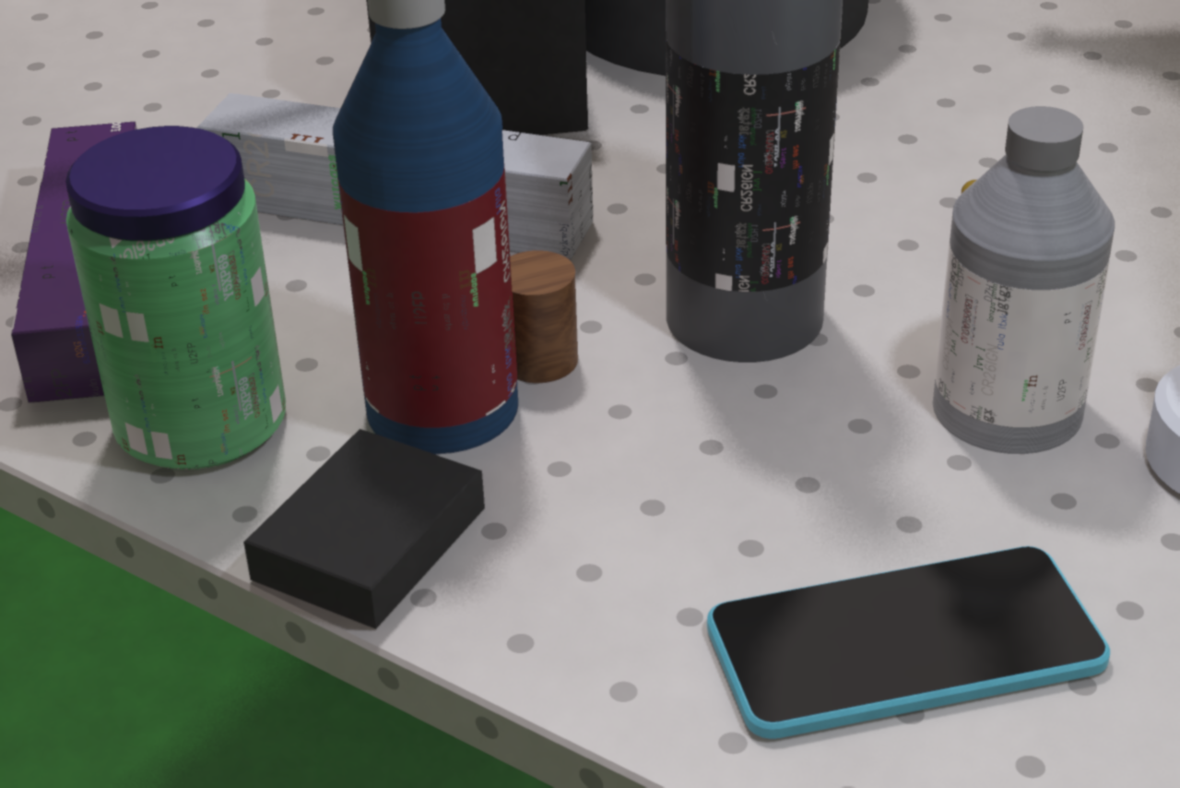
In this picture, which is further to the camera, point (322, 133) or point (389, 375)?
point (322, 133)

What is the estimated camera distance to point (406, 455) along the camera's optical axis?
0.813 m

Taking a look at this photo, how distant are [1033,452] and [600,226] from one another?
269 mm

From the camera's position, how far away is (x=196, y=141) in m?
0.805

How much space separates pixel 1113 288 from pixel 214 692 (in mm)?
1217

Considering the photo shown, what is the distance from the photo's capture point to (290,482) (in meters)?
0.836

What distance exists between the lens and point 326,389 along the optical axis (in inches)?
34.99

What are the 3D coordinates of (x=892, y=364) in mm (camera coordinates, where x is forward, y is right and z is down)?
(894, 141, -14)

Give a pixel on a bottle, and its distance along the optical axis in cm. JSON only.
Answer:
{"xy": [427, 236], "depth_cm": 78.0}

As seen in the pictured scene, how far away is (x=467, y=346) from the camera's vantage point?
0.819 metres

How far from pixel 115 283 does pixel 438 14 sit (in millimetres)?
172

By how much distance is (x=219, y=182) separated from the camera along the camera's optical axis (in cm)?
77.8

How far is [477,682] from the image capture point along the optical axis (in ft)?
2.419

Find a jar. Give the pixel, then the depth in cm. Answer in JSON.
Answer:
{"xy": [176, 295], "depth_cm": 78.3}

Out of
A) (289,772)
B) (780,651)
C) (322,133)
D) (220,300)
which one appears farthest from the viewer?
(289,772)

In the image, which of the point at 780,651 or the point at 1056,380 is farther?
the point at 1056,380

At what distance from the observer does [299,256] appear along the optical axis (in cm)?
98.0

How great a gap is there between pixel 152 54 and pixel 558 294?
422mm

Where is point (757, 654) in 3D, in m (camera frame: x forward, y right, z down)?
(0.734, 0.064, 0.100)
